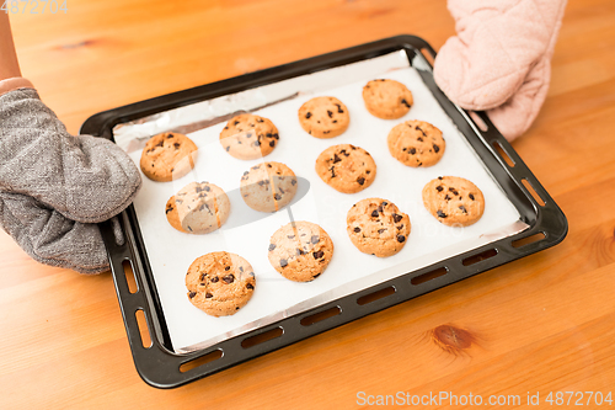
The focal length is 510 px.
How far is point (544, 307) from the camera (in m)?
0.525
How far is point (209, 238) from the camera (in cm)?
54.3
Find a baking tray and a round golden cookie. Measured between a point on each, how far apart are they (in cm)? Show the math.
Baking tray: pixel (340, 305), depth ≈ 49.0 cm
Round golden cookie: pixel (220, 283), depth ≈ 50.7 cm
Offset across the image ≈ 11.8 cm
Depth offset = 50.7 - 49.0 = 1.7 cm
Distance = √(offset across the image² + depth offset²) = √(11.8² + 1.7²) = 11.9 cm
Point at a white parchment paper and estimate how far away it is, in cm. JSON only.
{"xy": [310, 207], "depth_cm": 56.9}
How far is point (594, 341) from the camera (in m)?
0.508
